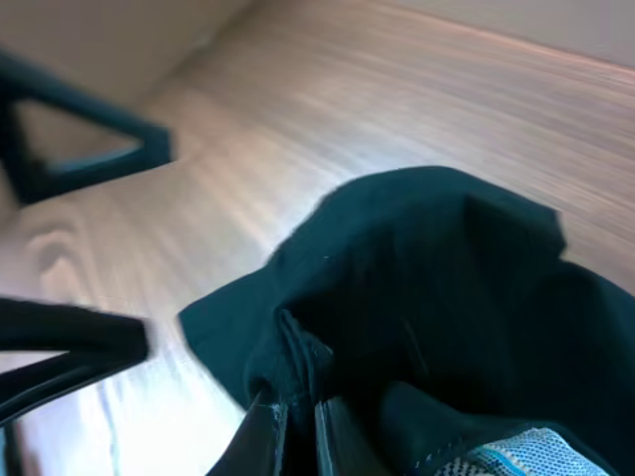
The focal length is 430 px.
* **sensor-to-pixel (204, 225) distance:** 54.2 cm
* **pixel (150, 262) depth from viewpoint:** 54.5 cm
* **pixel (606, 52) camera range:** 42.5 cm
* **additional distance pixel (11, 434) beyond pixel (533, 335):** 18.4 cm
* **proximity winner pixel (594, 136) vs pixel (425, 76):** Pixel (594, 136)
